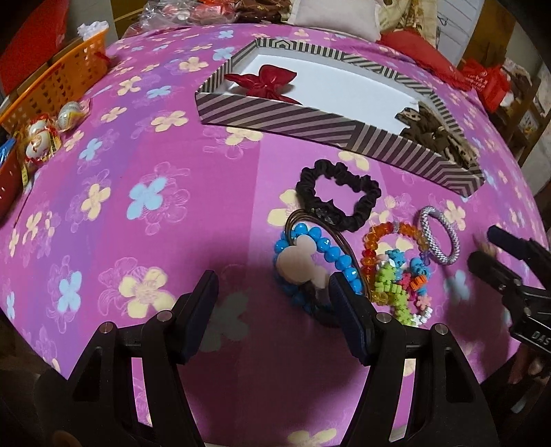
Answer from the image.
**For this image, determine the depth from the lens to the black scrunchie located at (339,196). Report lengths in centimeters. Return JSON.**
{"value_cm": 16.1}

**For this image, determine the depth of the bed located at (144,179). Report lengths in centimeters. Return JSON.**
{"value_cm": 15.7}

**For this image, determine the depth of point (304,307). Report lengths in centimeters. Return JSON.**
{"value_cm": 11.8}

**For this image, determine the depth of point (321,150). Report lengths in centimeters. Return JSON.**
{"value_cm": 18.2}

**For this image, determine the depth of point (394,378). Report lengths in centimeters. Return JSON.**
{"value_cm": 4.3}

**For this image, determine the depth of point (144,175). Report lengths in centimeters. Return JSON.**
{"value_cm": 15.8}

